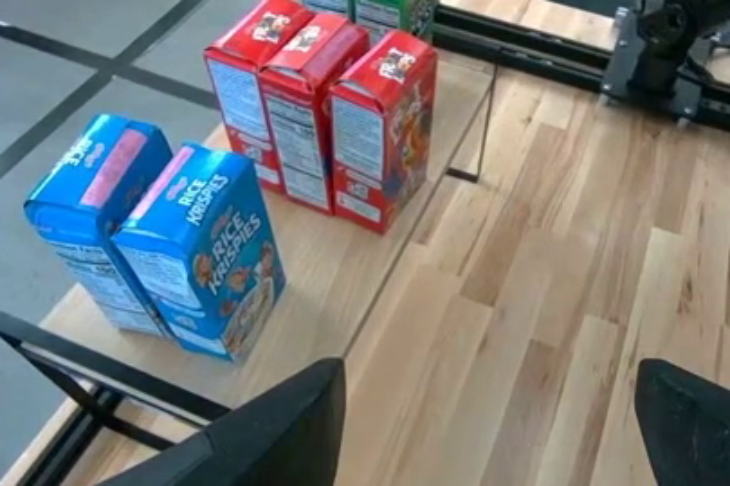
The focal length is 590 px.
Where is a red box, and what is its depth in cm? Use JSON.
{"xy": [327, 45], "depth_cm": 37.2}
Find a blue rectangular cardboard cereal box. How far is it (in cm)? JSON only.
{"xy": [87, 193], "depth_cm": 29.3}
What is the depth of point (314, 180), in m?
0.42
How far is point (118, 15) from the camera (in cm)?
216.4
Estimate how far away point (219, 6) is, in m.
2.24
